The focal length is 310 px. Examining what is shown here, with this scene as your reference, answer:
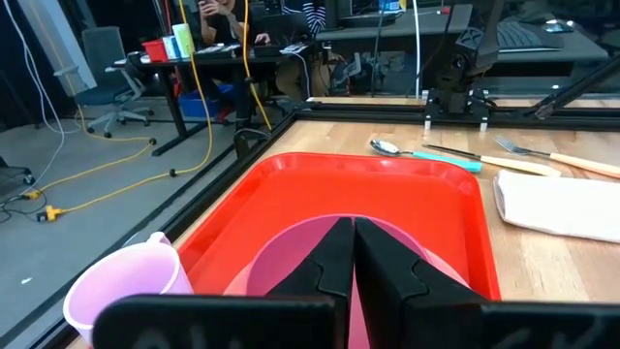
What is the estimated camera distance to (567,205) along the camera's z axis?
39.9 centimetres

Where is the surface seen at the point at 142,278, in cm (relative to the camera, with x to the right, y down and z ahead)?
(-15.3, 9.0, 28.0)

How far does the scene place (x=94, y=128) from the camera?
3718mm

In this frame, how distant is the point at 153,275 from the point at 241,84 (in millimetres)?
2624

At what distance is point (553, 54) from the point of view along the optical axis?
2.583 feet

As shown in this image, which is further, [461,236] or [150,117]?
[150,117]

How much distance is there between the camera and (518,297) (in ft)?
1.009

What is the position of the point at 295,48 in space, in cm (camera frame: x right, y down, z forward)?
(-11.0, -84.1, 204.0)

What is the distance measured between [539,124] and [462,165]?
217 millimetres

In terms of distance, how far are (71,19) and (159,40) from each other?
9.623 feet

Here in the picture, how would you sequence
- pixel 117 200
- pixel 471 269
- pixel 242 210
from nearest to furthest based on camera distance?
pixel 471 269
pixel 242 210
pixel 117 200

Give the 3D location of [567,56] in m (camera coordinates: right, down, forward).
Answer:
(0.629, -0.300, 0.767)

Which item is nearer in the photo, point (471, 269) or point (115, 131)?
point (471, 269)

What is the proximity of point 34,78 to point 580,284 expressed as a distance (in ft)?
18.180

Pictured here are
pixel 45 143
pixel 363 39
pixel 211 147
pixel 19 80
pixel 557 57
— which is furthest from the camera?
pixel 19 80

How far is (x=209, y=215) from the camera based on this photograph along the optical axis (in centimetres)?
42.7

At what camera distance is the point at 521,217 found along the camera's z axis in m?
0.389

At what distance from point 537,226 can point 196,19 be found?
135.11 inches

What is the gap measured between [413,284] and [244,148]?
61.8cm

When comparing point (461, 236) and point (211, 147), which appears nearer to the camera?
point (461, 236)

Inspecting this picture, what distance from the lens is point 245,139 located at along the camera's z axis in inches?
26.37

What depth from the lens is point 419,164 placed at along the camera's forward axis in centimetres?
49.9

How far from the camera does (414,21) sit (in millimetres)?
1011
